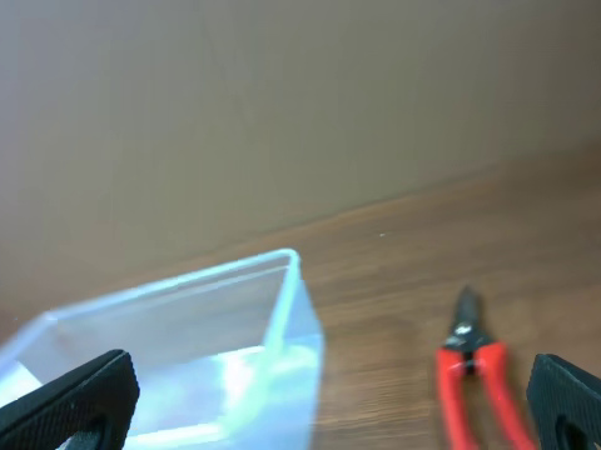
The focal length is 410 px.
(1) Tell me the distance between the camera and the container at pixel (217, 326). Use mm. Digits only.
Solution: 404
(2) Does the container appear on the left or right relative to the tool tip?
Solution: left
